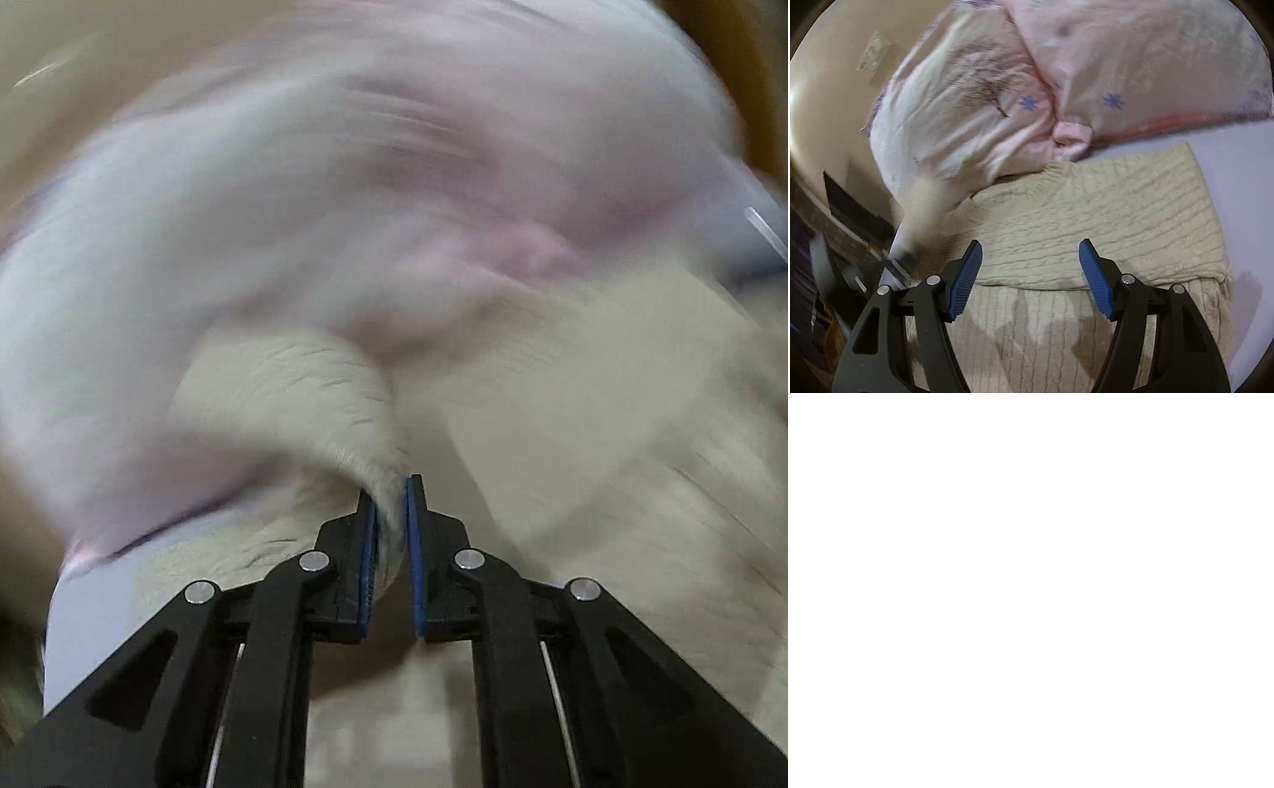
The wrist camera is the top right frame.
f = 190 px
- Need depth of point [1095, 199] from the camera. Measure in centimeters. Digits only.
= 20.0
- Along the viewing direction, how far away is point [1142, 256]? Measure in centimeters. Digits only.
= 13.6
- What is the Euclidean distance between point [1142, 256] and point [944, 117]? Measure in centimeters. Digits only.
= 29.3
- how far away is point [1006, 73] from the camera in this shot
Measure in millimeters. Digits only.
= 194
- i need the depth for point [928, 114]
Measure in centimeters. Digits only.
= 22.8
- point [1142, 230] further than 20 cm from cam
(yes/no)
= No.
